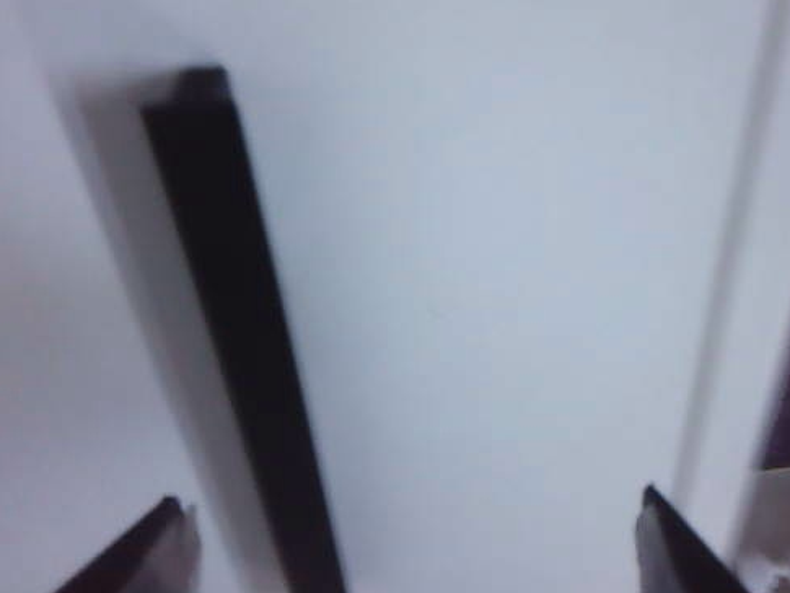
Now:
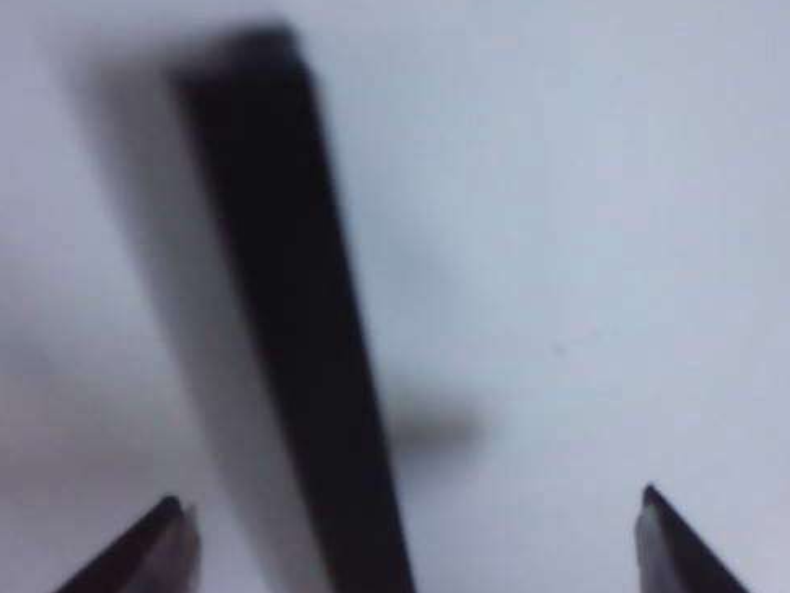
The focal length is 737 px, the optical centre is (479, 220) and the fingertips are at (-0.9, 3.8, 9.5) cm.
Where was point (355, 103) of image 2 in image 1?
[267, 117]
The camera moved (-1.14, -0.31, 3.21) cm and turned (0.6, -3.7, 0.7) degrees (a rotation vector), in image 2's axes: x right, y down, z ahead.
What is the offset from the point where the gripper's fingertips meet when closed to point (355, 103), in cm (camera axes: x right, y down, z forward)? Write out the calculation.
Same point in image 1: (267, 117)
Lens distortion: small
Corrected for the turn = (267, 117) rotated by (-0.6, 3.7, -0.7) degrees = (317, 129)
Parallax in x = 317 - 355 = -38 px
Pixels from centre = 317 - 479 = -162 px
Depth = (focal length * move right - pixels from centre * move ahead) / parallax = (737 * (-1.14) - (-162) * 3.21) / (-38) = (-840.18 - (-520.02)) / (-38) = -320.16 / (-38) = 8.4 cm
Right of the camera = (x - centre x) * depth / focal length = (355 - 479) * 8.4 / 737 = -1.4 cm
Down from the camera = (y - centre y) * depth / focal length = (103 - 220) * 8.4 / 737 = -1.3 cm
From the fingertips = (right, down, depth) - fingertips = (-1.4, -1.3, 8.4) - (-0.9, 3.8, 9.5) = (-0.5, -5.1, -1.1) cm
Between the fingers? no
